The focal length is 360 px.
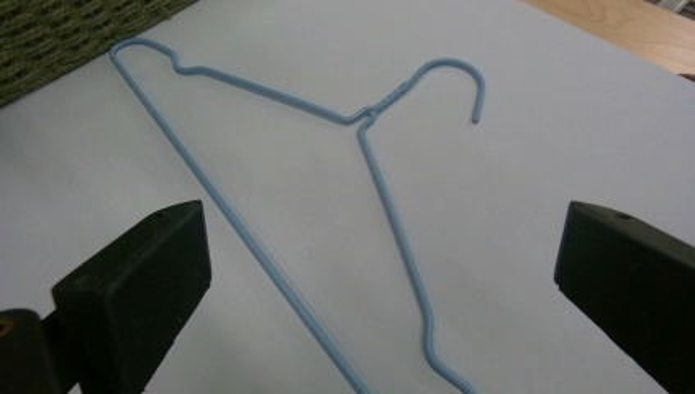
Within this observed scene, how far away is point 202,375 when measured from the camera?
0.182 metres

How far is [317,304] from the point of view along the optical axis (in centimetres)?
19.5

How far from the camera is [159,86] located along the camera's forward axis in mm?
272

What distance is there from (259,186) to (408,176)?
96mm

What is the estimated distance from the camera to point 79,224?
22.3 cm

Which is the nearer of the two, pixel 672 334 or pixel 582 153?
pixel 672 334

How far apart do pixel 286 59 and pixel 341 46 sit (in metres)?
0.045

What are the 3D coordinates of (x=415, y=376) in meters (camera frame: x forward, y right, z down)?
(0.176, 0.034, 0.089)

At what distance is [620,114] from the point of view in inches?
9.42

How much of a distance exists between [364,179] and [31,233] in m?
0.212

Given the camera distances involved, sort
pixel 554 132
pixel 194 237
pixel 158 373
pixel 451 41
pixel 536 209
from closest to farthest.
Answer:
pixel 194 237
pixel 158 373
pixel 536 209
pixel 554 132
pixel 451 41

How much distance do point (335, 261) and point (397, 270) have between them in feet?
0.117

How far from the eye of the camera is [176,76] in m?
0.276

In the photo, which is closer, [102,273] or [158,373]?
[102,273]

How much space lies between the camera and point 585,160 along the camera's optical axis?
22.5 cm

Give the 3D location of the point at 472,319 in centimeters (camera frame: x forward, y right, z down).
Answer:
(18.7, 6.6, 6.4)

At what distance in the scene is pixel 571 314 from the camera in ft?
0.606

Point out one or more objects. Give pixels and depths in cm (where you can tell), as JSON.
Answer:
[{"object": "basket", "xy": [64, 32], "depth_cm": 26.7}, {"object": "hanger", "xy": [271, 92]}]
